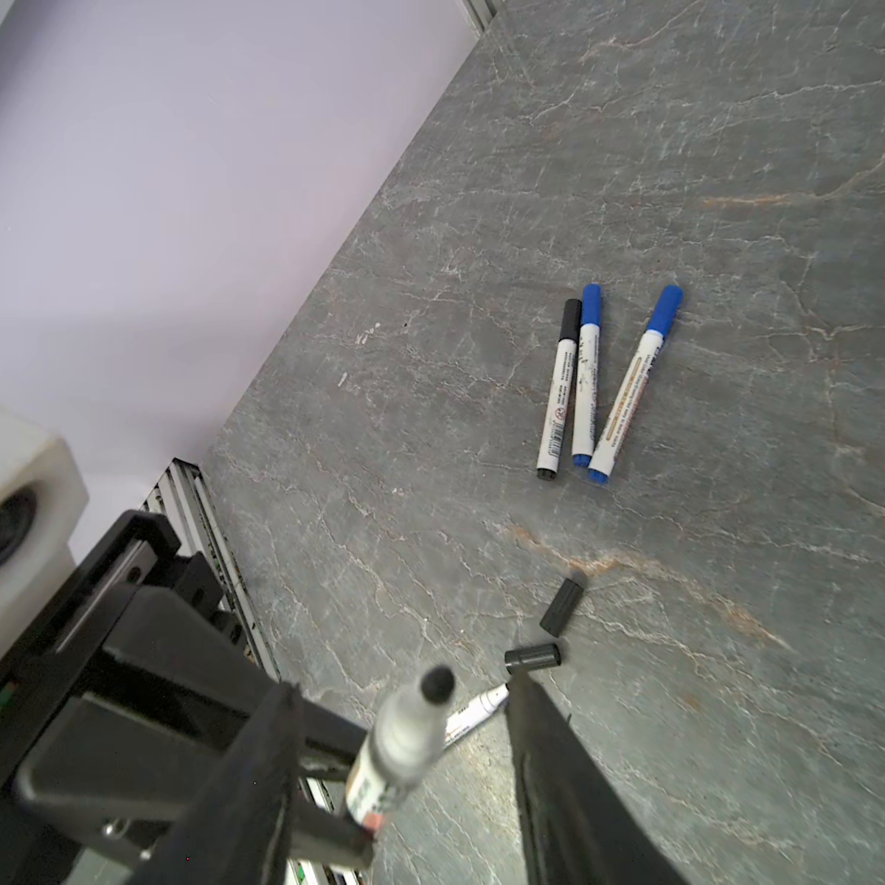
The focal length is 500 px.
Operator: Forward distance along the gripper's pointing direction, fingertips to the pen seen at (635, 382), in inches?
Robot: 9.9 in
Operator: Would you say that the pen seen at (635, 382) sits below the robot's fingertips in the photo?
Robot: no
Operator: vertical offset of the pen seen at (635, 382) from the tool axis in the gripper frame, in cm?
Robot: 4.0 cm down
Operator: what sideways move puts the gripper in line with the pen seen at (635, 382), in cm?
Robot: 16.0 cm to the right
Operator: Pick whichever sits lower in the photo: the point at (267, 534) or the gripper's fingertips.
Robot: the gripper's fingertips
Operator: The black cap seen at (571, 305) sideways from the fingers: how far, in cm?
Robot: 13.6 cm to the right
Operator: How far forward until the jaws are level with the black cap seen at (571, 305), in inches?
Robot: 12.9 in
